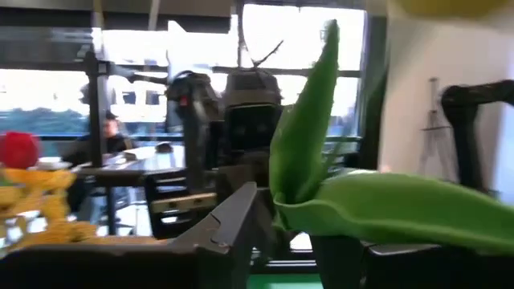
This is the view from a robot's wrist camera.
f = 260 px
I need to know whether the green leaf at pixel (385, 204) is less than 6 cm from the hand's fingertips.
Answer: yes
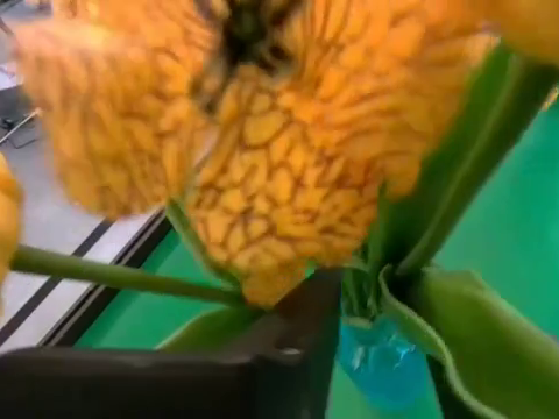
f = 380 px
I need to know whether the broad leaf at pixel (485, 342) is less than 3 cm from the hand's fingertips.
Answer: no
